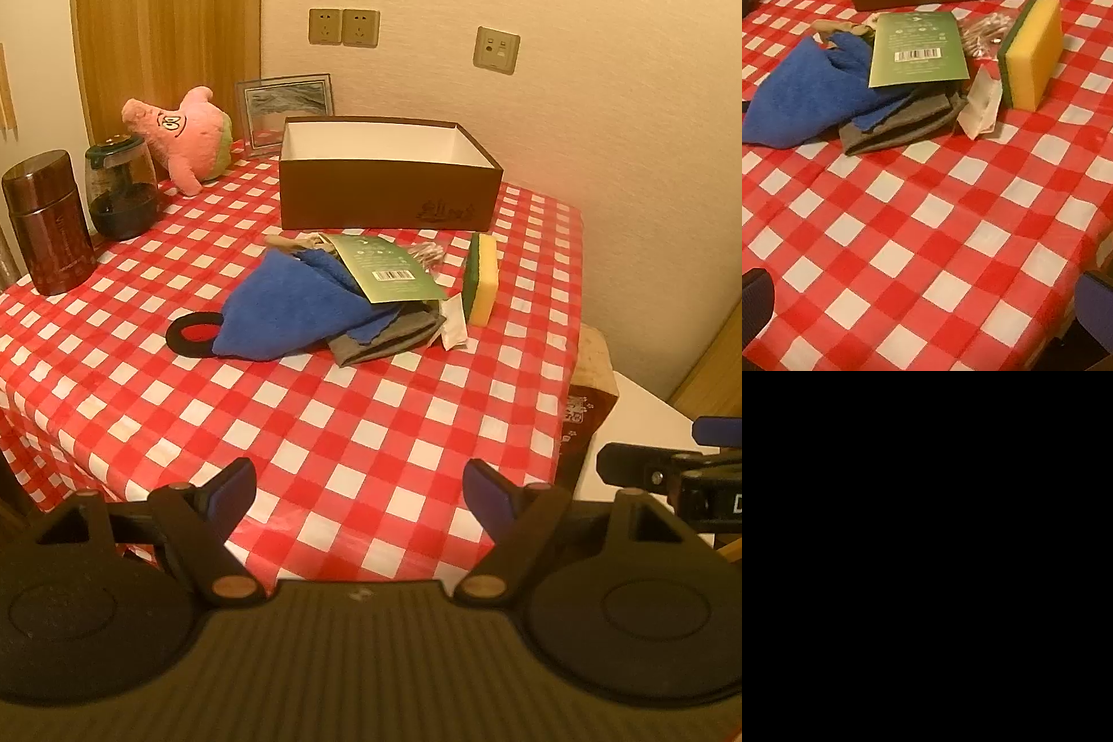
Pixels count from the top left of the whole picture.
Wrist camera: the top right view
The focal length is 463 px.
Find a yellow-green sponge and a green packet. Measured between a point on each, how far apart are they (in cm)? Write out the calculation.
Yellow-green sponge: pixel (1034, 50), depth ≈ 40.9 cm
Green packet: pixel (917, 47), depth ≈ 47.4 cm
Offset in the image plane ≈ 11.1 cm
Depth offset = 47.4 − 40.9 = 6.5 cm
Total distance = √(offset in the image plane² + depth offset²) = √(11.1² + 6.5²) = 12.9 cm
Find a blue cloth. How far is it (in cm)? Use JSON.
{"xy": [808, 94], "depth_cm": 45.5}
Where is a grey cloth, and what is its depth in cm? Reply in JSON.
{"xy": [901, 125], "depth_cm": 43.5}
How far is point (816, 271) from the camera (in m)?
0.370
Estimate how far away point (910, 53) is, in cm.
46.6
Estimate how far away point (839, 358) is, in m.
0.312
